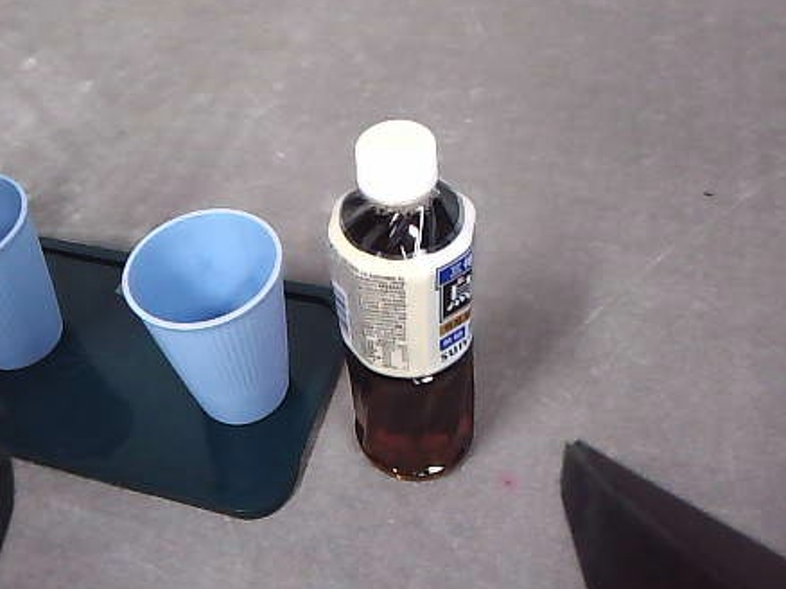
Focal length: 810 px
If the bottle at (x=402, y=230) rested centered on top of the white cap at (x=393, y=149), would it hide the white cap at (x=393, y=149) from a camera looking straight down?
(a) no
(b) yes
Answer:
b
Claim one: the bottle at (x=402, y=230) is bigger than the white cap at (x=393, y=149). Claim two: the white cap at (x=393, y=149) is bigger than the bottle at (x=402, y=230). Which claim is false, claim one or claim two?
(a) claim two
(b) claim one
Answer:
a
